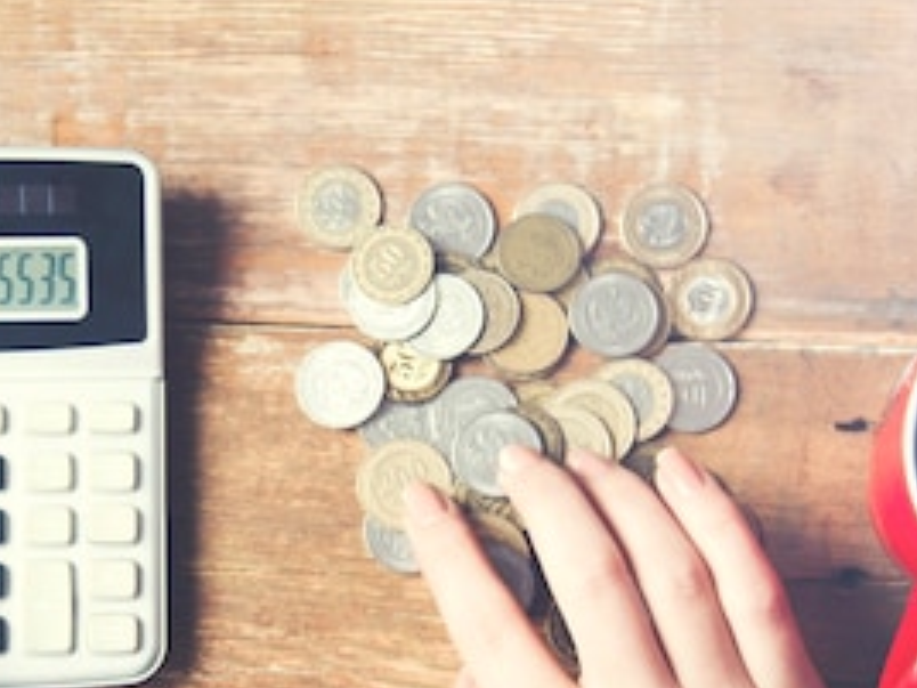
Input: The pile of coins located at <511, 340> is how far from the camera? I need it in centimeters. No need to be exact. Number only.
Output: 62
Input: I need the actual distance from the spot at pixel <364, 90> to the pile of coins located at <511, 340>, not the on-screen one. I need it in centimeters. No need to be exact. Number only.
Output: 8
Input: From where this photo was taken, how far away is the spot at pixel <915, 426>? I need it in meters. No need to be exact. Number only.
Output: 0.55
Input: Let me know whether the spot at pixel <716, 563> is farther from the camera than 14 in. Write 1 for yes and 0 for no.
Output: 1
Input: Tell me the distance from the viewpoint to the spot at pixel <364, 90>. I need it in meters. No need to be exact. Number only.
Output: 0.63
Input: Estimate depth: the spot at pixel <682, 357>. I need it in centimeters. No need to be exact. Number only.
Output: 63
